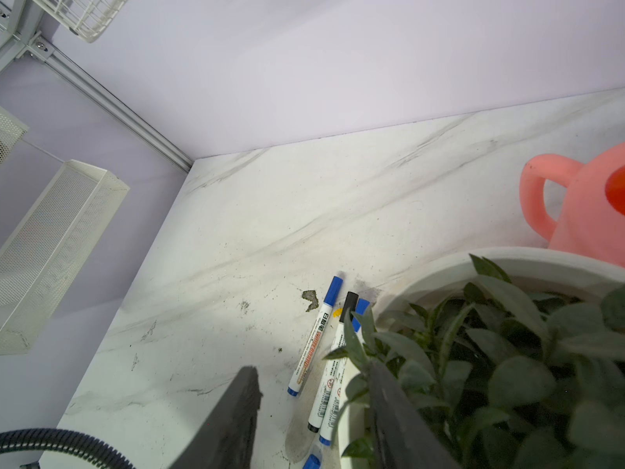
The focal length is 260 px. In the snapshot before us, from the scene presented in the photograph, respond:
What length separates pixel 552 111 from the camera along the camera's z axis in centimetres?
29.1

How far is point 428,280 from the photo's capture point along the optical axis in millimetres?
154

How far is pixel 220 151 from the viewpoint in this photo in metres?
0.66

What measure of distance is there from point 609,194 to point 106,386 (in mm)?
744

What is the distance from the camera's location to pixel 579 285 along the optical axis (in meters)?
0.12

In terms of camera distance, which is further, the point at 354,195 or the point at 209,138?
the point at 209,138

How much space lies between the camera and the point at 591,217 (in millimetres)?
146

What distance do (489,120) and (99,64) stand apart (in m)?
0.71

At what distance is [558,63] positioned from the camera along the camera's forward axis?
26.7 cm

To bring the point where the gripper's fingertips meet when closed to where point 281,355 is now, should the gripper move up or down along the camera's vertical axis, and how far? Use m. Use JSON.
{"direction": "down", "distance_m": 0.099}

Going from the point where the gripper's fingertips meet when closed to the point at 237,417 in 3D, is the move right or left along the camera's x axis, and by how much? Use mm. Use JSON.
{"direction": "left", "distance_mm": 18}

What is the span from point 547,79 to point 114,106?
2.645 ft

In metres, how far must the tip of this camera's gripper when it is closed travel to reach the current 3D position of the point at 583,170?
0.19

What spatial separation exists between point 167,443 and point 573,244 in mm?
507

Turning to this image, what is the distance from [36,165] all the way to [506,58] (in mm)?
804

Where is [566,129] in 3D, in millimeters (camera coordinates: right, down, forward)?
(268, -103, 277)

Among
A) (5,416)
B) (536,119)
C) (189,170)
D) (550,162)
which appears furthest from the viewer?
(189,170)

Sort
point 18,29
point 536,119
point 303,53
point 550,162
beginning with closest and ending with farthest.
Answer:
1. point 550,162
2. point 536,119
3. point 303,53
4. point 18,29

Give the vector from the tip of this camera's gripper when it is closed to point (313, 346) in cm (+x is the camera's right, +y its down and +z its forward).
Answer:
(0.4, 7.7, 22.1)

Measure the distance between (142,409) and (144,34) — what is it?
577mm

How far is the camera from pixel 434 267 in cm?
15.3

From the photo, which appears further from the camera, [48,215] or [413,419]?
[48,215]

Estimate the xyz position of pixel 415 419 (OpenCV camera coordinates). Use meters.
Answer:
(0.026, 0.044, 0.068)

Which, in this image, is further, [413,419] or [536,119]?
[536,119]

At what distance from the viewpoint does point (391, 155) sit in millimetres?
383

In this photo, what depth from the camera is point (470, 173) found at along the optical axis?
12.32 inches

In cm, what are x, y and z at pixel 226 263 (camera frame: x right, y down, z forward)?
(-15.8, 4.9, 48.0)
